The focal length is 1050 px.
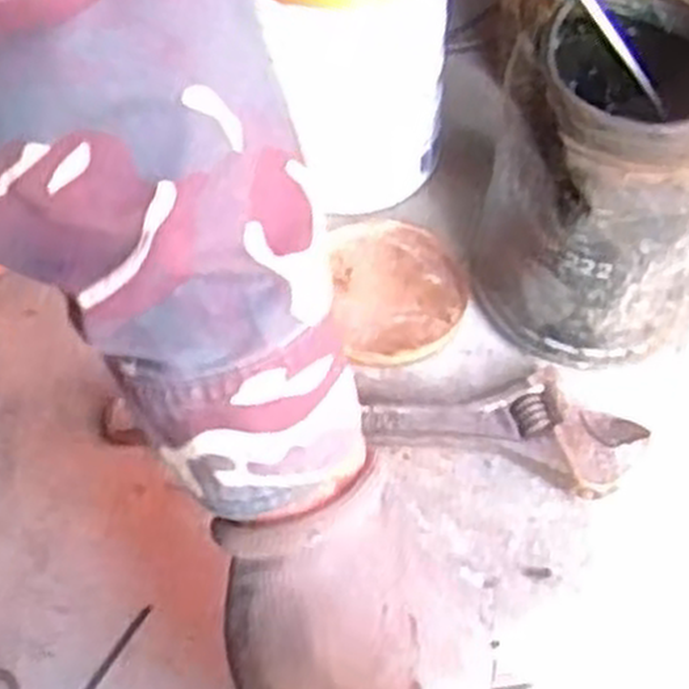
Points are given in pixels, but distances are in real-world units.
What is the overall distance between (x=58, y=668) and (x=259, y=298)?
0.271 meters

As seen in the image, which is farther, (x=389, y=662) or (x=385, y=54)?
(x=385, y=54)

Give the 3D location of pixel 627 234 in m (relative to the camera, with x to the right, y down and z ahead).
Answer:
(0.133, -0.052, 0.485)

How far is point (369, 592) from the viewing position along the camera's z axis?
0.370 meters

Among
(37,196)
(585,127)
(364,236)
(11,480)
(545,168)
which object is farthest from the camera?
(364,236)

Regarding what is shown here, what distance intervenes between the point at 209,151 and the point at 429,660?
19.0cm

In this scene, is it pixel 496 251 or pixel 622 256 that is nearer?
pixel 622 256

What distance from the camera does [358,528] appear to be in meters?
0.378

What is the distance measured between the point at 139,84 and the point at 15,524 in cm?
32.6

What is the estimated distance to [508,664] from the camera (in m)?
0.505

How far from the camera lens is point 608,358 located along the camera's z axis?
0.573 metres

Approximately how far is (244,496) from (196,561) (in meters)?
0.190

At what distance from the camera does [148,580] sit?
538 mm

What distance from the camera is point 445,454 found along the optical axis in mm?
566

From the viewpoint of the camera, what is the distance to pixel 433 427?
56.8cm

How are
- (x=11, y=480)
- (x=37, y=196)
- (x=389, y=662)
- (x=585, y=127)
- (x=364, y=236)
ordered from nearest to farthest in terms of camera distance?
(x=37, y=196)
(x=389, y=662)
(x=585, y=127)
(x=11, y=480)
(x=364, y=236)

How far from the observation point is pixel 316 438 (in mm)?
365

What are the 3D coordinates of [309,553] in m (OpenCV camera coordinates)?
(-0.012, 0.072, 0.364)

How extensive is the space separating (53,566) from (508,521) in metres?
0.234

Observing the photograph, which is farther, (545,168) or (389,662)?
(545,168)

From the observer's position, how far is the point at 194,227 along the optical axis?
319mm

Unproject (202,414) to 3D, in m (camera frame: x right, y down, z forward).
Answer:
(-0.047, 0.023, 0.352)

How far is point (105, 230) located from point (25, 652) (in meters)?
0.283
